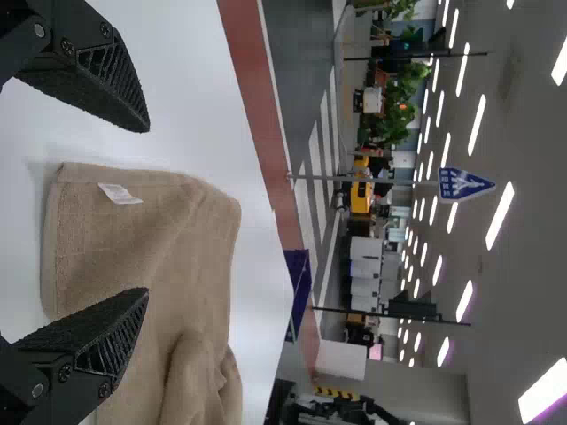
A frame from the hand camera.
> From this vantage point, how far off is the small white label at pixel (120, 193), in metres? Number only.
0.306
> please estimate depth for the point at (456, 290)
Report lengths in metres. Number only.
7.208
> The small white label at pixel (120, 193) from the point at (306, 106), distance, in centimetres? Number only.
447.6
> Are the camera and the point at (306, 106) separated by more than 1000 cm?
nope
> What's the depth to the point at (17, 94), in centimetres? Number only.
21.8
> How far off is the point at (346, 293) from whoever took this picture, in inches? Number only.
385.2
